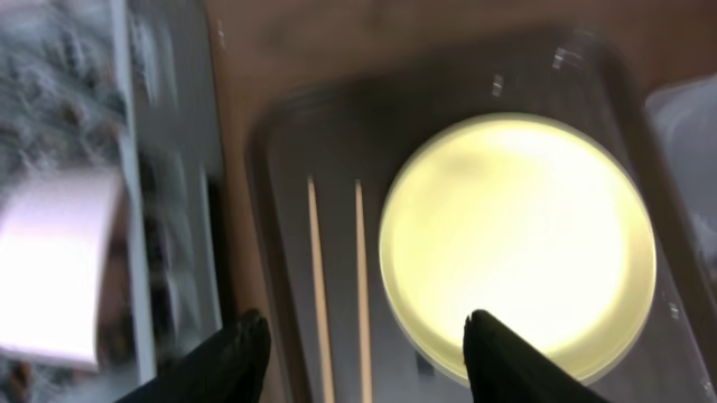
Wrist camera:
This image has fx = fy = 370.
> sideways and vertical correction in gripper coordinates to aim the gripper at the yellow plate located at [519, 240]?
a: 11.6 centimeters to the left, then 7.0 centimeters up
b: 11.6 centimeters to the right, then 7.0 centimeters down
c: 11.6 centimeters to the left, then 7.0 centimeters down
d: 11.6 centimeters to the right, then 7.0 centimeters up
b
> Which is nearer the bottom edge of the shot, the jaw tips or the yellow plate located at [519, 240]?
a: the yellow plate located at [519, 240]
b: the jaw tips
b
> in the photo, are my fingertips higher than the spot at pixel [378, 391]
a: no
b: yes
b
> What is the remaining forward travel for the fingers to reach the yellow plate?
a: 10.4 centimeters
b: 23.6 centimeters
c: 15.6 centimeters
c
